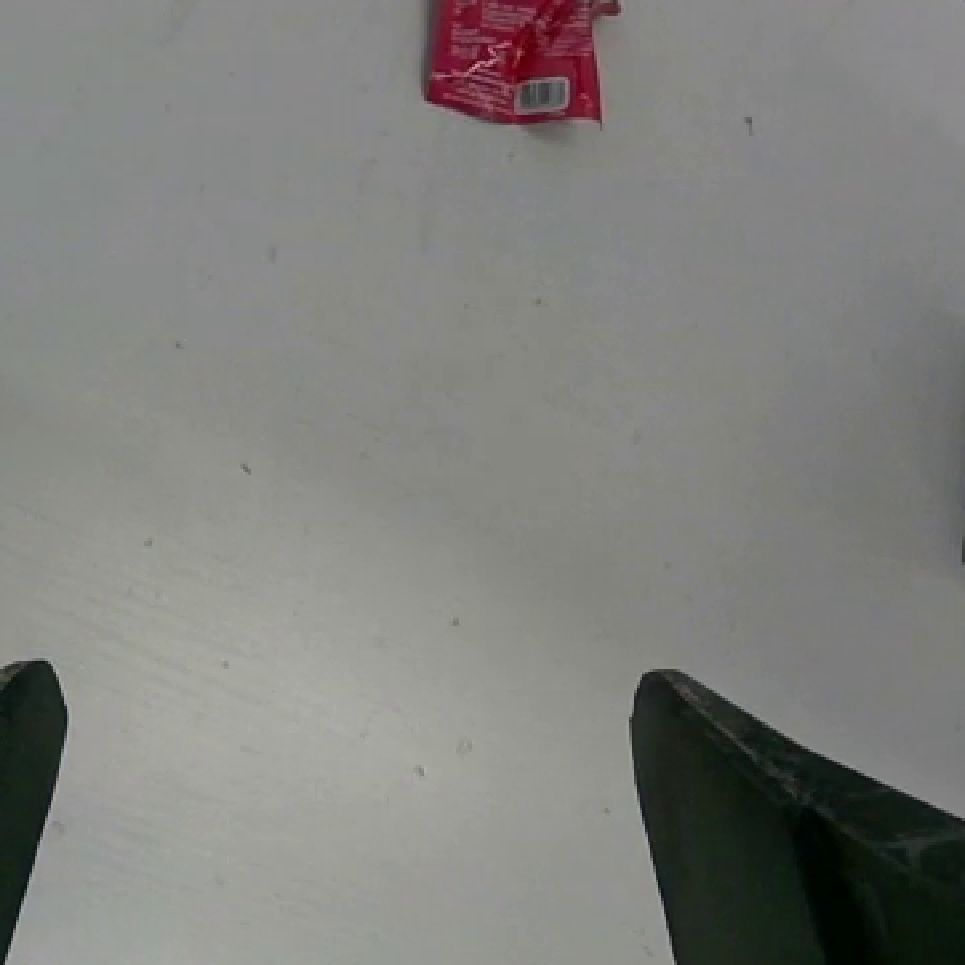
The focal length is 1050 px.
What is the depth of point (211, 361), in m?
0.36
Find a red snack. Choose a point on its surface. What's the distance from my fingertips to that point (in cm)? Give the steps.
Where the fingertips would meet: pixel (341, 690), depth ≈ 14.9 cm
Red snack: pixel (515, 49), depth ≈ 41.9 cm
Ahead = object depth − fingertip depth = 41.9 − 14.9 = 27.0 cm
Right of the fingertips ≈ 6.0 cm
Down from the fingertips ≈ -22.8 cm
Total distance = √(ahead² + right² + down²) = √(27.0² + 6.0² + (-22.8)²) = 35.8 cm
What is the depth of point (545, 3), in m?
0.42
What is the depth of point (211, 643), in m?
0.35
